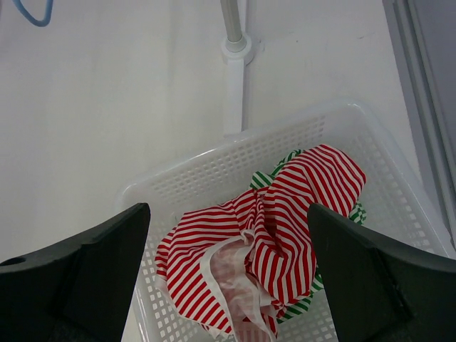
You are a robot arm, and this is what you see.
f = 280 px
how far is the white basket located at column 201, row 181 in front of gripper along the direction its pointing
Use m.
The white basket located at column 201, row 181: 0.166 m.
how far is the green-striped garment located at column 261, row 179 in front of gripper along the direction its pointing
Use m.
The green-striped garment located at column 261, row 179: 0.162 m.
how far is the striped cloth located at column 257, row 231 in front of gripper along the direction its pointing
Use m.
The striped cloth located at column 257, row 231: 0.061 m.
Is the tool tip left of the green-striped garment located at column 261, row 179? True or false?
True.
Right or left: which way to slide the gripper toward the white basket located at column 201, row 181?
Left for the white basket located at column 201, row 181.
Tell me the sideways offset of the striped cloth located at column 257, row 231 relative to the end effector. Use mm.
30 mm right, approximately.
